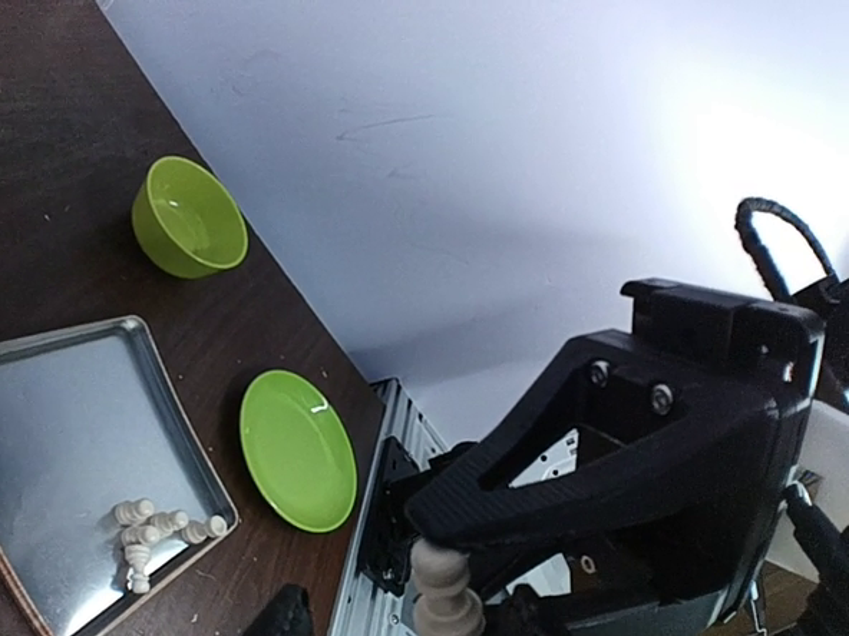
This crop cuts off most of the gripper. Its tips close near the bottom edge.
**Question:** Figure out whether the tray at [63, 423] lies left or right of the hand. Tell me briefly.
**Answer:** The tray at [63, 423] is positioned to the gripper's left.

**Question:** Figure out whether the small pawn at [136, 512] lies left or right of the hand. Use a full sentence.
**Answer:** The small pawn at [136, 512] is positioned to the gripper's left.

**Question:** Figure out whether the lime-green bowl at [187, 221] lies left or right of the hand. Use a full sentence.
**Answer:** The lime-green bowl at [187, 221] is positioned to the gripper's left.

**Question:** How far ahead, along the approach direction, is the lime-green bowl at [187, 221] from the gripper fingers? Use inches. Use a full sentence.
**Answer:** The approach-axis offset between the TCP and the lime-green bowl at [187, 221] is 13.8 in.

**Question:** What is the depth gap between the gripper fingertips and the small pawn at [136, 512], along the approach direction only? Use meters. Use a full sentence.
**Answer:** Along the gripper's pointing direction, the small pawn at [136, 512] lies ahead of the fingertips by 0.117 m.

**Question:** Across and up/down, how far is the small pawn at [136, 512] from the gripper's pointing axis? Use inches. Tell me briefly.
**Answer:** Shift 6.1 in to the left and 3.6 in down.

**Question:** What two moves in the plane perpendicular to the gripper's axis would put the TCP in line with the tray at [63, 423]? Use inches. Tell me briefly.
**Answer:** It's 8.1 in to the left and 1.9 in down.

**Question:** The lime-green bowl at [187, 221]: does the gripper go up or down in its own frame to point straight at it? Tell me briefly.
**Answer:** Go up.

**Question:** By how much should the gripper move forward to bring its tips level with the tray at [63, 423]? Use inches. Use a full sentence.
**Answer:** To be level with the tray at [63, 423], the gripper must still advance 5.4 in.

